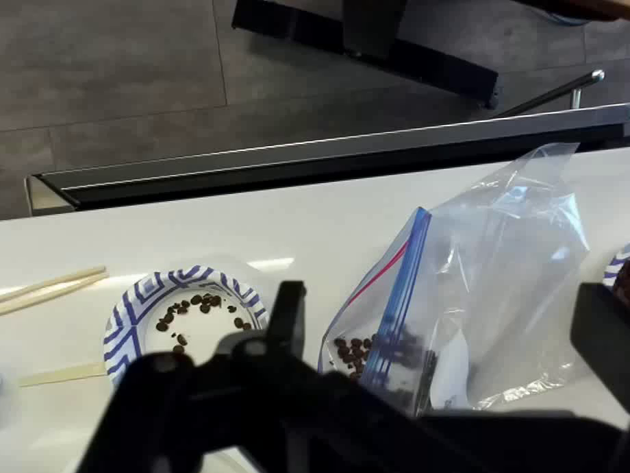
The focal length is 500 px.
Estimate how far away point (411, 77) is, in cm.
124.0
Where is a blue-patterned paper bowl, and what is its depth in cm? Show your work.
Location: (134, 338)
Endpoints: (104, 337), (258, 294)
Apparent size = √((258 − 104)² + (337 − 294)²) = 160 px
Physical size ≈ 13.4 cm
Depth = focal length × physical size / apparent size = 500 × 13.4 / 160 = 41.9 cm
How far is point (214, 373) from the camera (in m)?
0.11
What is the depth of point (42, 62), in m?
1.30
